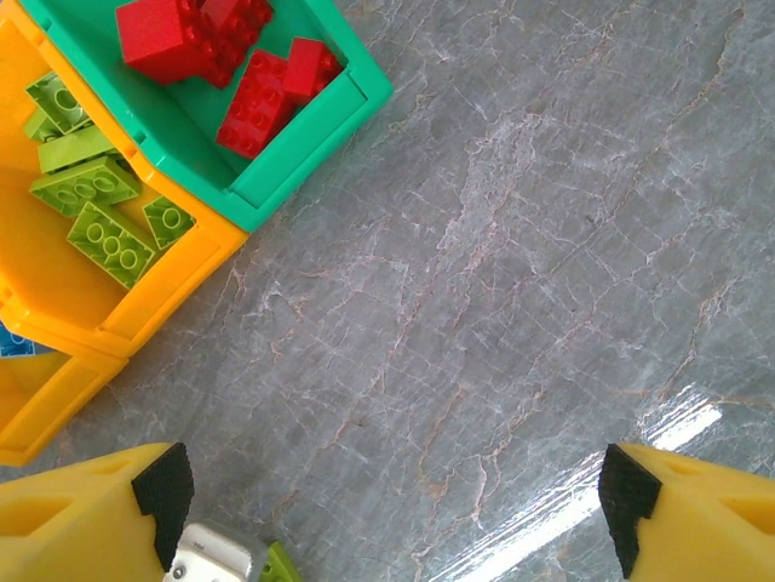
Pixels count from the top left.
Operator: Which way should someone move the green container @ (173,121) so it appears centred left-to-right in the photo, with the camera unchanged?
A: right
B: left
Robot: A
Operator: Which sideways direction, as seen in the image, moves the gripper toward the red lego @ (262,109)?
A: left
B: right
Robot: A
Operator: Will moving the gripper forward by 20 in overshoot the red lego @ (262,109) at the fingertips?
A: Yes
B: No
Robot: A
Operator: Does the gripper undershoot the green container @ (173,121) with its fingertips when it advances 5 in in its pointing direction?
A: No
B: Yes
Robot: B
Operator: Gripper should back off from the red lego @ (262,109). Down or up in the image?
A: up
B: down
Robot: B
